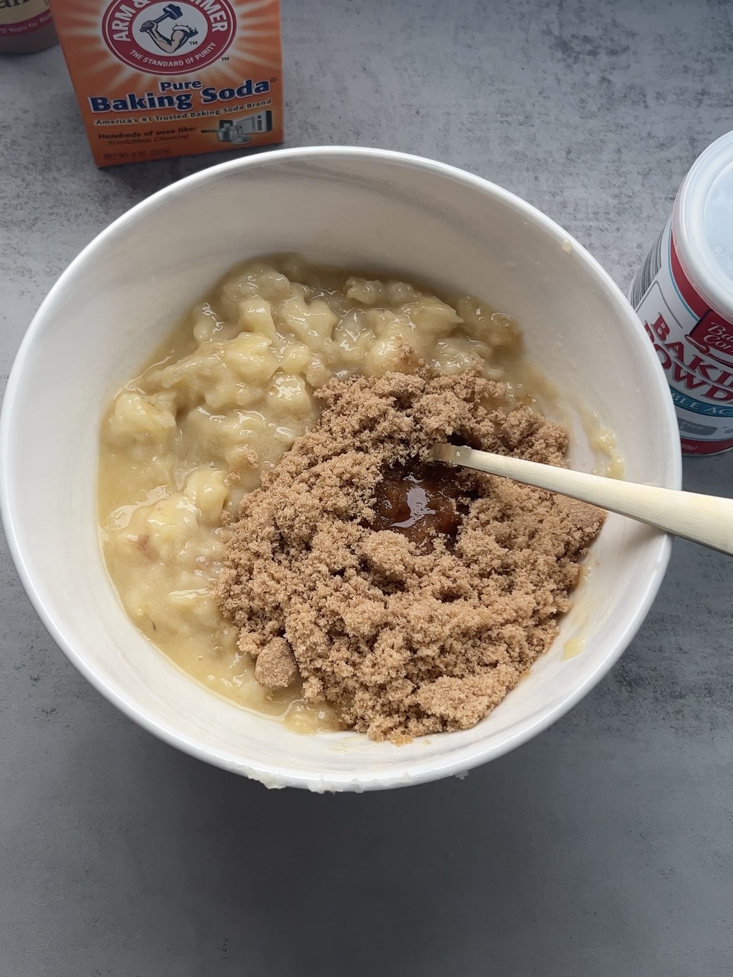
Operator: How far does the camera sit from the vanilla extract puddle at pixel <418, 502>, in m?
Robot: The estimated depth of the vanilla extract puddle at pixel <418, 502> from the camera is 0.381 m.
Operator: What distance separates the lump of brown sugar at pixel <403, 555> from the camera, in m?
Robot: The lump of brown sugar at pixel <403, 555> has a depth from the camera of 0.364 m.
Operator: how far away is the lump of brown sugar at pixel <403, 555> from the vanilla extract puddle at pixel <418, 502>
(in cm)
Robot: The distance of the vanilla extract puddle at pixel <418, 502> from the lump of brown sugar at pixel <403, 555> is about 2.4 cm.
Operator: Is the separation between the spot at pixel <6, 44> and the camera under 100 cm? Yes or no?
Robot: Yes.
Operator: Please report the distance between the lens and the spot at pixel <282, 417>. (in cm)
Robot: Looking through the camera, the spot at pixel <282, 417> is about 38.1 cm away.
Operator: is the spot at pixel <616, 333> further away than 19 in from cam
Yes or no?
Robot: No.
